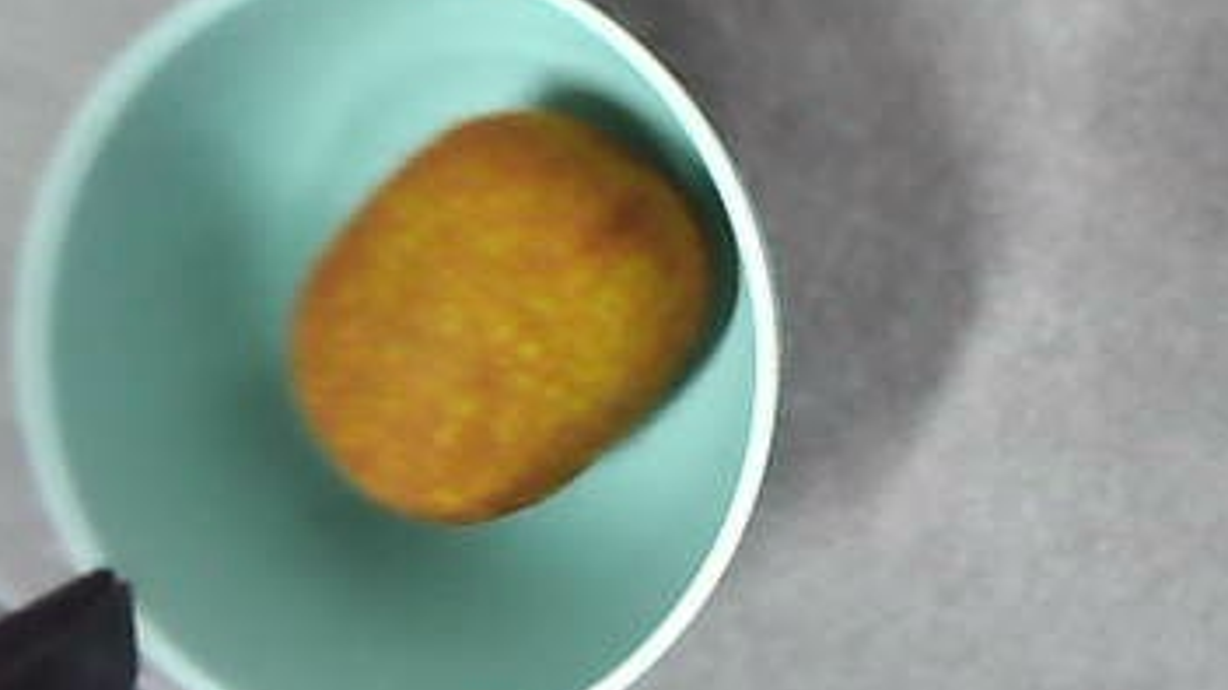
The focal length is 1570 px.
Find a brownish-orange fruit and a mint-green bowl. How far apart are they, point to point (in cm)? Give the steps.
Brownish-orange fruit: pixel (512, 302), depth ~ 23.5 cm
Mint-green bowl: pixel (362, 635), depth ~ 25.2 cm
Difference across the image ~ 6.0 cm
Depth difference = 25.2 - 23.5 = 1.7 cm
Straight-line distance = sqrt(difference across the image**2 + depth difference**2) = sqrt(6.0**2 + 1.7**2) = 6.2 cm
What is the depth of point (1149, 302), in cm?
25.4
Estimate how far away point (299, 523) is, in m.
0.268
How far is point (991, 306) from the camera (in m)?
0.261
